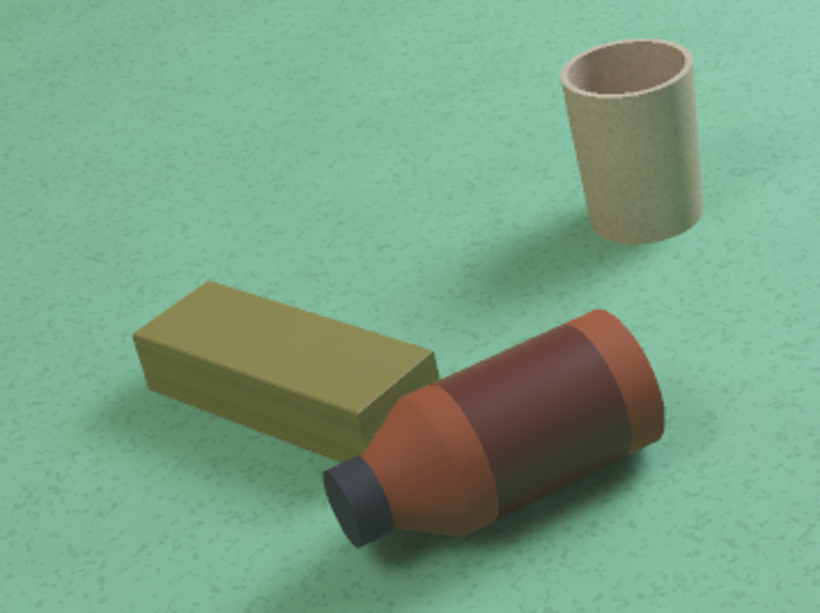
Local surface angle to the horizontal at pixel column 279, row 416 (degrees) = 90
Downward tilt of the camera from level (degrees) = 31
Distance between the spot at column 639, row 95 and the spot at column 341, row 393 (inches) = 7
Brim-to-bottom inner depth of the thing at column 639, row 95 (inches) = 3
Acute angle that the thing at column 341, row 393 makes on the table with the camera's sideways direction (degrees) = 40
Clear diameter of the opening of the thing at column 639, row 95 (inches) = 2
